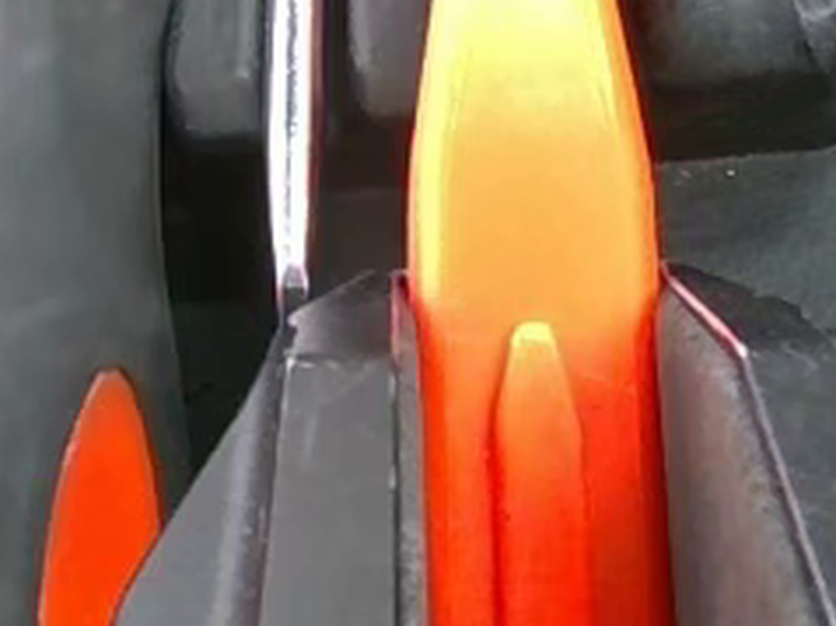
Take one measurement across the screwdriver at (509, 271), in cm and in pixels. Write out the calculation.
True size ≈ 1.7 cm
Edge pixels: (410, 274), (658, 268)
Apparent size = √((658 - 410)² + (274 - 268)²) = 248 px
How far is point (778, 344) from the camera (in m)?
0.083
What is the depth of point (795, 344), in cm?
8.3
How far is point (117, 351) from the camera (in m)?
0.106
